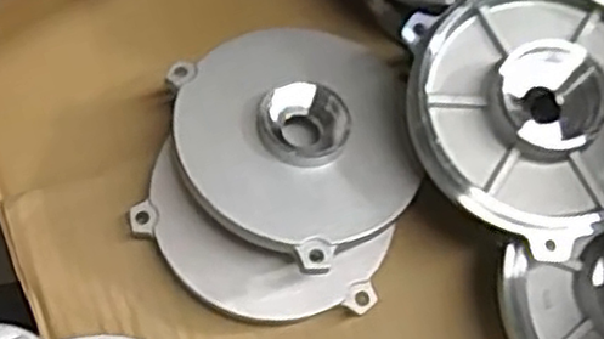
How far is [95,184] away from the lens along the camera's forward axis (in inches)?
16.10

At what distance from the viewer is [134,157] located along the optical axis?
1.370 ft

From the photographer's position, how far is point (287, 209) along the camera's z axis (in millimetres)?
365

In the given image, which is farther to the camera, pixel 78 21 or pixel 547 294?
pixel 78 21

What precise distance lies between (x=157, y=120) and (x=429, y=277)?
154 millimetres

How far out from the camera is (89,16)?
0.440 metres

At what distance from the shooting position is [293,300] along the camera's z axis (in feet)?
1.258

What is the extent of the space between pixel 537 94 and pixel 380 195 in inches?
3.16

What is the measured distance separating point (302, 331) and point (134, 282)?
8.2 centimetres

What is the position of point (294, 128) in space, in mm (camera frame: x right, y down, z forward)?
(-3, -19, 388)

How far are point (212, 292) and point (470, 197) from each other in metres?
0.121

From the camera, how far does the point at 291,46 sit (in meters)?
0.402

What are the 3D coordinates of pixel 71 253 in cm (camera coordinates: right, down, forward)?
(-10.9, 4.0, 40.1)

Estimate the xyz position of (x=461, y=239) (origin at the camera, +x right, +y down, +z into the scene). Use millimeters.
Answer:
(77, 34, 417)

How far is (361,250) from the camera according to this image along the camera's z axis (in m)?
0.390

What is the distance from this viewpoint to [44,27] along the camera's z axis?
0.432 meters

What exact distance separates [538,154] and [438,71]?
5.5cm

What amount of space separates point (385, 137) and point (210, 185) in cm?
8.4

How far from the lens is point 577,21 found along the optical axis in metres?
0.389

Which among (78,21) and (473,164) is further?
(78,21)
